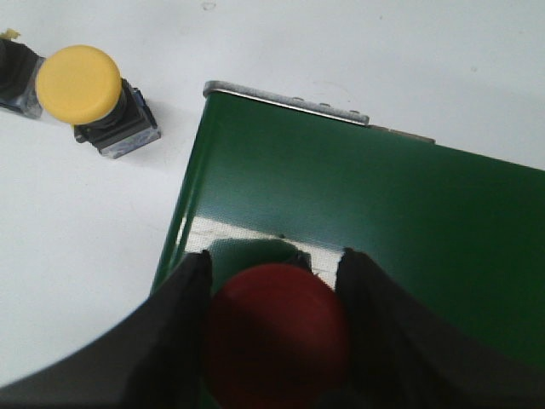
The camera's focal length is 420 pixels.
1. how far away is the spot at pixel (489, 377) from the camera in this shot
Use cm. Digits only.
6.4
2. How far are the spot at pixel (489, 377) and the spot at pixel (358, 90) from each other, in cm? Digits only.
23.1
3. Looking at this photo, what's the depth of the spot at pixel (388, 79), in cm? Digits only.
27.7
4. If I'm looking through this camera, how far away is the spot at pixel (140, 22), in cm? Digits only.
28.0
5. Please report the distance between the lens and the spot at pixel (358, 90). Use cm. Digits only.
27.5
